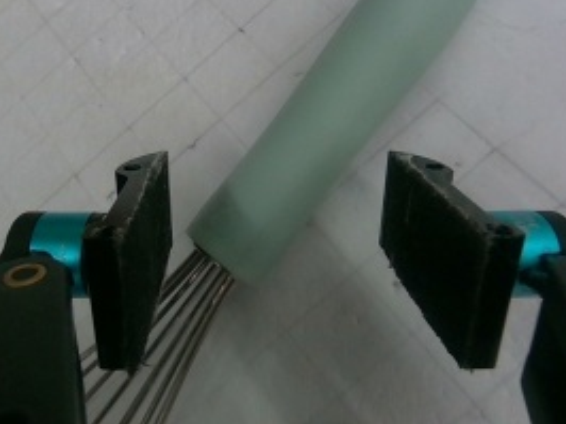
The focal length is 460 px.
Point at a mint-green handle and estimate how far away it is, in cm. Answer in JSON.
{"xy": [403, 20], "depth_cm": 11.2}
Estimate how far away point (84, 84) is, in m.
0.16
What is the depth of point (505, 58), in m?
0.12
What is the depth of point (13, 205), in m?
0.15
